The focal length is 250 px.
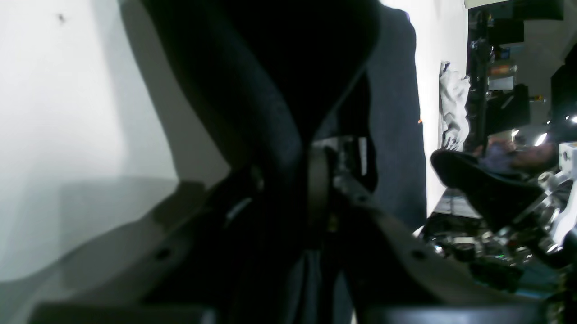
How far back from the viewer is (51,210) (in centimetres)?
6.2

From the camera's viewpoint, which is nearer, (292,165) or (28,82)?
(28,82)

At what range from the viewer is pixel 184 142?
0.286 feet

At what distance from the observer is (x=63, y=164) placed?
0.063 m

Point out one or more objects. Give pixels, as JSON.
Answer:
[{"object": "black cloth", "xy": [271, 67]}]

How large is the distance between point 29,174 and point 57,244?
2.0cm

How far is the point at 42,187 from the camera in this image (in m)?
0.060

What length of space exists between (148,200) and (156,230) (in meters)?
0.011

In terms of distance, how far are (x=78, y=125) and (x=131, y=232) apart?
35mm

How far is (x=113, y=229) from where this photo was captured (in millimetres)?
73

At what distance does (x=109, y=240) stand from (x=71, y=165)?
0.024 meters

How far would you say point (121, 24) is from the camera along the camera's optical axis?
0.069m

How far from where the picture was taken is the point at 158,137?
3.16 inches

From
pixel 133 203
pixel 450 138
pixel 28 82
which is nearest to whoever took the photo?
pixel 28 82

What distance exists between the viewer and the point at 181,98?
8.5 cm

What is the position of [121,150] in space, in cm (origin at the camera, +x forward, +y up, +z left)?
(7.2, 0.4, 5.1)

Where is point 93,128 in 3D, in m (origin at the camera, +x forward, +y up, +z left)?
(0.067, 0.010, 0.055)

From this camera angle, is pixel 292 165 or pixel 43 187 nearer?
pixel 43 187
